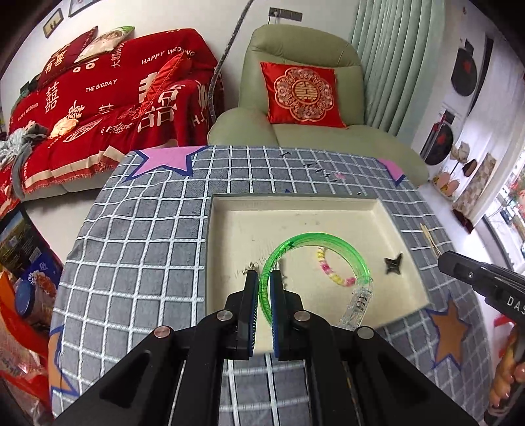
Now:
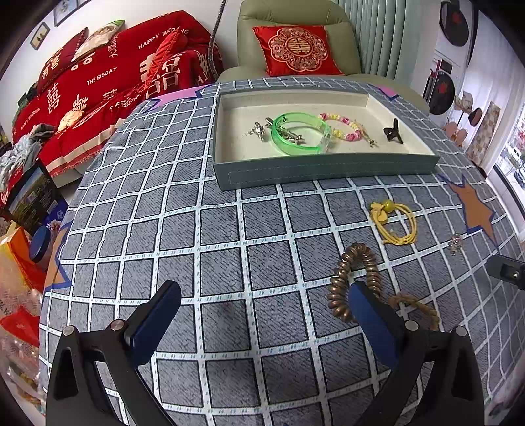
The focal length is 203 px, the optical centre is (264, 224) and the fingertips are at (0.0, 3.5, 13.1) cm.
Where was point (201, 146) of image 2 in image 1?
[189, 279]
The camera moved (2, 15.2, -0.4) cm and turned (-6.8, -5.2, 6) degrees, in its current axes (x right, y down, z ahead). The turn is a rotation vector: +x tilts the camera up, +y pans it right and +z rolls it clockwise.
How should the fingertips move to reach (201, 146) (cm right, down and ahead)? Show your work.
Match in image 1: (189, 279)
Lens distortion: too large to triangulate
Depth ≈ 24.8 cm
Right of the camera ≈ -8.4 cm
Down from the camera ≈ -10.5 cm
Offset = (right, down, depth) - fingertips = (-8.4, -10.5, 24.8) - (0.0, 3.5, 13.1) = (-8.4, -14.0, 11.7) cm
Between the fingers? no
